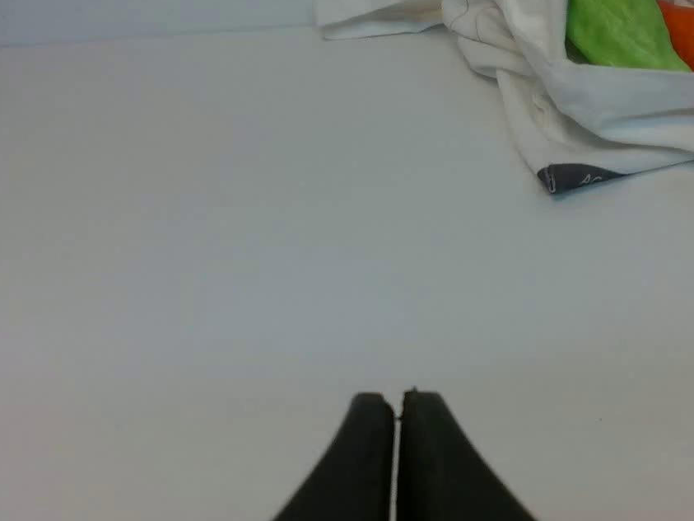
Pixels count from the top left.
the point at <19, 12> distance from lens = 20.7 in
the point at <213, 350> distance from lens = 12.2 in
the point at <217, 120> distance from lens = 17.5 in
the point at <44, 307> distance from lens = 13.2 in
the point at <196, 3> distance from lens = 20.6 in
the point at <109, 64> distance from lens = 20.1 in
